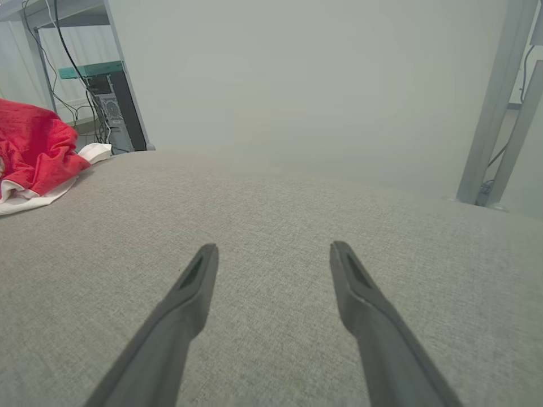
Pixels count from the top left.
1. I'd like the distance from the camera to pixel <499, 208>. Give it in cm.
47.9 centimeters
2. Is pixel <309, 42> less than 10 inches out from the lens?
no
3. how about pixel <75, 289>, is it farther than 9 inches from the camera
no
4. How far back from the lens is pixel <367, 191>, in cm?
29.3 centimeters
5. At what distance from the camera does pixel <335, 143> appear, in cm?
60.6 centimeters
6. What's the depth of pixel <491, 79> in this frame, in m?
0.427 meters
